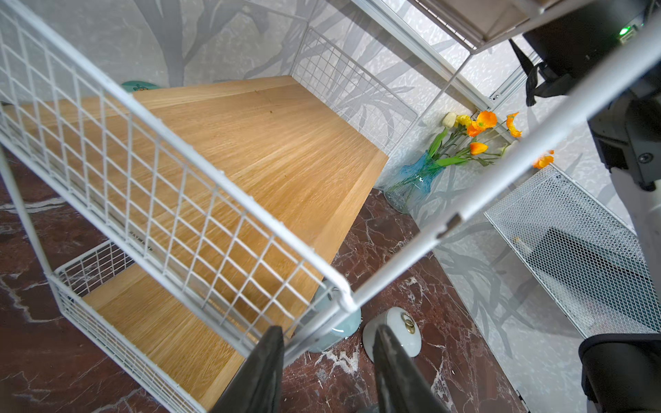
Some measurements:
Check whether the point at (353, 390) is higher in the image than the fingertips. no
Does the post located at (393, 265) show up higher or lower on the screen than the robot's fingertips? higher
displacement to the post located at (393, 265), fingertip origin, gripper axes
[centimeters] 1.7 cm right, 4.6 cm up and 1.3 cm back
